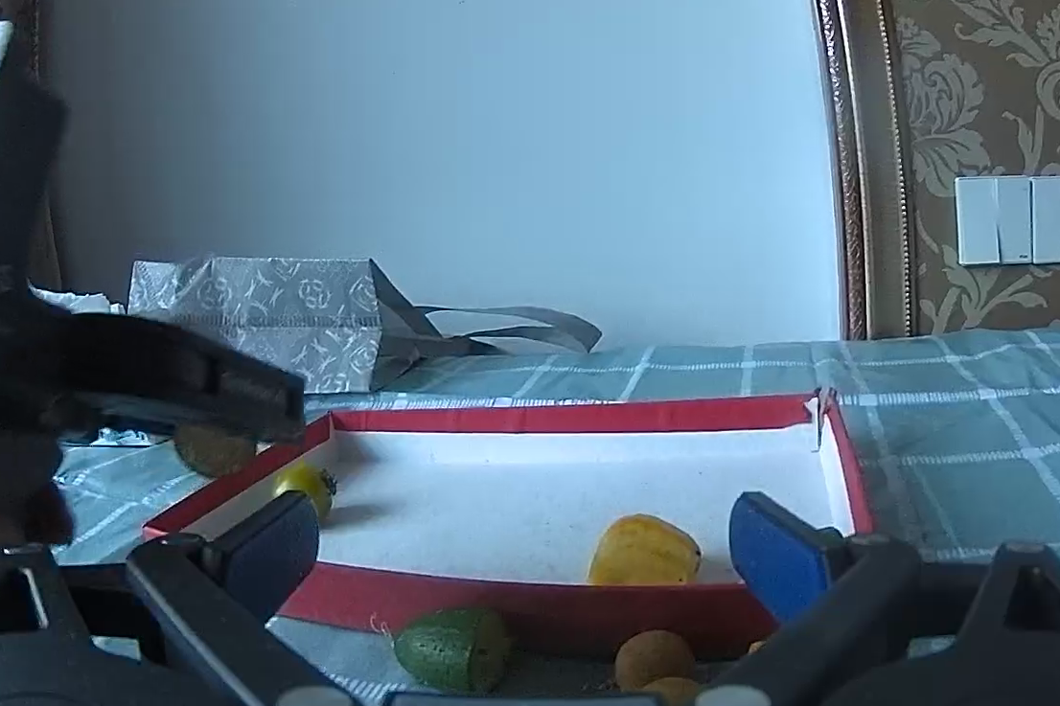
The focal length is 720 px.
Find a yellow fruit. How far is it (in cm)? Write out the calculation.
Pixel: (642, 548)
Edges: (596, 549), (699, 549)
Span in pixels = 699 − 596 = 103 px
Real span ≈ 4.1 cm
Distance = focal length × real span ÷ span in pixels = 720 × 4.1 ÷ 103 = 28.7 cm
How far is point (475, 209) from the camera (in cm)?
86.5
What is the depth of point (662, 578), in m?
0.258
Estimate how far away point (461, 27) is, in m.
0.827
